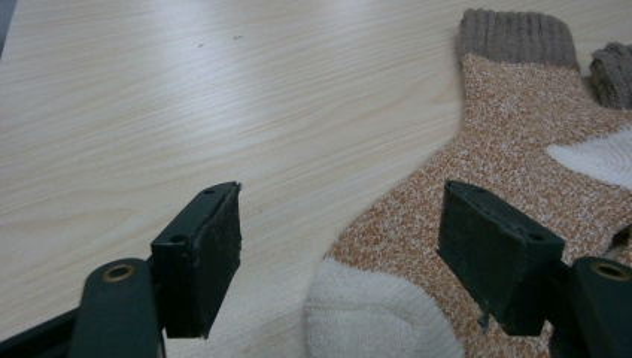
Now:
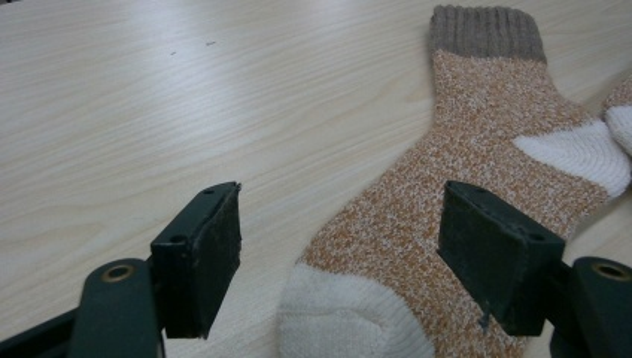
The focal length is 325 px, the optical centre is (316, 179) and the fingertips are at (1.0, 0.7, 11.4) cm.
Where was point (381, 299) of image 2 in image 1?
[412, 297]
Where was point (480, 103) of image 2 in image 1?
[511, 109]
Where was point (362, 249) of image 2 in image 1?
[391, 248]
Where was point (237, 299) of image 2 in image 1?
[264, 290]
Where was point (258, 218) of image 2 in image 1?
[285, 212]
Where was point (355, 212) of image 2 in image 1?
[383, 211]
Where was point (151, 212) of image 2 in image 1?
[179, 200]
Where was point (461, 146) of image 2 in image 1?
[492, 151]
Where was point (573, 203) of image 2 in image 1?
[610, 212]
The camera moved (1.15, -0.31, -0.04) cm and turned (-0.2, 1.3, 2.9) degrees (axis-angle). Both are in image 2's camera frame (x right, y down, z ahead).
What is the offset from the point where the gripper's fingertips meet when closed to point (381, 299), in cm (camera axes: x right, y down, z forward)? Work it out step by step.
In image 1: (412, 297)
Lens distortion: small
Without the rotation = (412, 297) rotated by (0.2, -1.3, -2.9) degrees = (410, 290)
Parallax in x = 410 - 381 = 29 px
Pixels from centre = 410 - 316 = 94 px
Depth = (focal length × move right - pixels from centre × move ahead) / parallax = (325 × 1.15 - 94 × (-0.04)) / 29 = (373.75 - (-3.76)) / 29 = 377.51 / 29 = 13.0 cm
Right of the camera = (x - centre x) × depth / focal length = (381 - 316) × 13.0 / 325 = 2.6 cm
Down from the camera = (y - centre y) × depth / focal length = (299 - 179) × 13.0 / 325 = 4.8 cm
Offset = (right, down, depth) - fingertips = (2.6, 4.8, 13.0) - (1.0, 0.7, 11.4) = (1.6, 4.1, 1.6) cm
Would closing now pinch that exact spot? no
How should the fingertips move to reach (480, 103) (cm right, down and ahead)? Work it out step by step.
In image 1: (511, 109)
Lens distortion: small
Without the rotation = (511, 109) rotated by (0.2, -1.3, -2.9) degrees = (498, 99)
Parallax in x = 498 - 480 = 18 px
Pixels from centre = 498 - 316 = 182 px
Depth = (focal length × move right - pixels from centre × move ahead) / parallax = (325 × 1.15 - 182 × (-0.04)) / 18 = (373.75 - (-7.28)) / 18 = 381.03 / 18 = 21.2 cm
Right of the camera = (x - centre x) × depth / focal length = (480 - 316) × 21.2 / 325 = 10.7 cm
Down from the camera = (y - centre y) × depth / focal length = (103 - 179) × 21.2 / 325 = -5.0 cm
Offset = (right, down, depth) - fingertips = (10.7, -5.0, 21.2) - (1.0, 0.7, 11.4) = (9.7, -5.7, 9.8) cm
Would closing now pinch that exact spot? no
